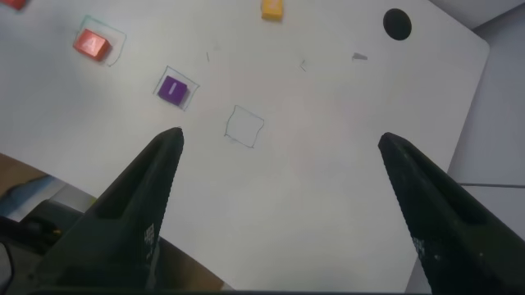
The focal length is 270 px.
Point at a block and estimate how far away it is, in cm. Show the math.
Location: (92, 45)
Edges: (87, 55), (97, 34)
Apparent span = √((97 - 87)² + (55 - 34)²) = 23 px
Actual span ≈ 3.0 cm
Depth = focal length · actual span / apparent span = 270 · 3.0 / 23 = 35.2 cm
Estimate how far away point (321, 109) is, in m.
0.428
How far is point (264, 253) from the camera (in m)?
0.392
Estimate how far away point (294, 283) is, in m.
0.398
